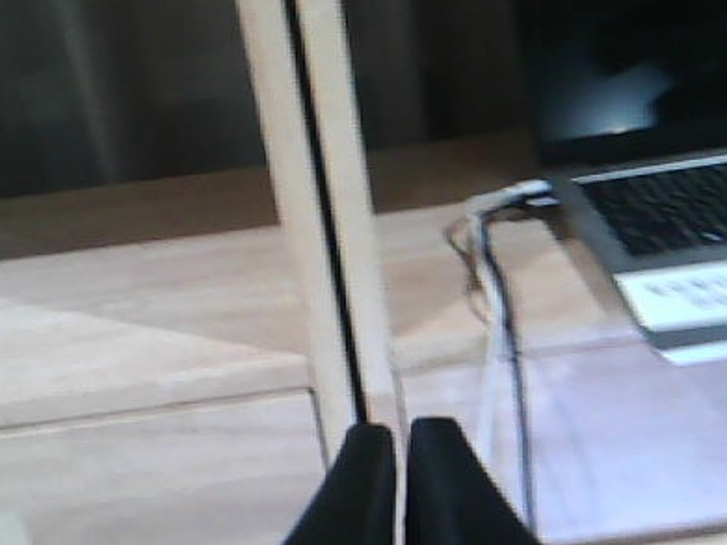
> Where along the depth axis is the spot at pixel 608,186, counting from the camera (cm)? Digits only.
57.8
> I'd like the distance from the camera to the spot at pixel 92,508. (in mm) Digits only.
511
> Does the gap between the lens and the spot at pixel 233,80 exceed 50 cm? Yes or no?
Yes.
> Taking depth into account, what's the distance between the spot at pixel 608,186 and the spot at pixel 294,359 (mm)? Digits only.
239
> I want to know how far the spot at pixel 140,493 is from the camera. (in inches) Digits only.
20.0
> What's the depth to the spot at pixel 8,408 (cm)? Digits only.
48.2
